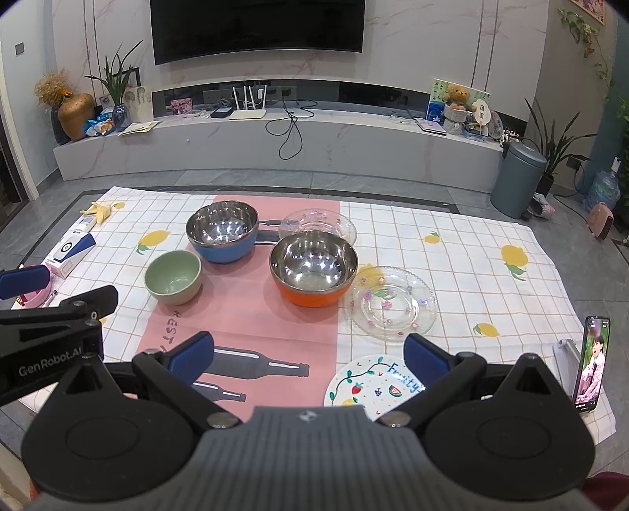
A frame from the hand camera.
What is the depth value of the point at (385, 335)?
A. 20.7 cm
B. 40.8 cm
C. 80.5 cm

B. 40.8 cm

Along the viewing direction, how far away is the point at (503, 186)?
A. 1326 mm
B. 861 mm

A. 1326 mm

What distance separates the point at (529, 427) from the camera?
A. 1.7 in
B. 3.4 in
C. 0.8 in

A. 1.7 in

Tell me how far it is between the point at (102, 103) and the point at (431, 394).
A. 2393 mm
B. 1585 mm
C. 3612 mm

A. 2393 mm

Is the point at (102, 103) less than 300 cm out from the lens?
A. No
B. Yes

B. Yes

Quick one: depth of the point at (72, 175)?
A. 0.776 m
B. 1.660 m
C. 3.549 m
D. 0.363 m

B. 1.660 m

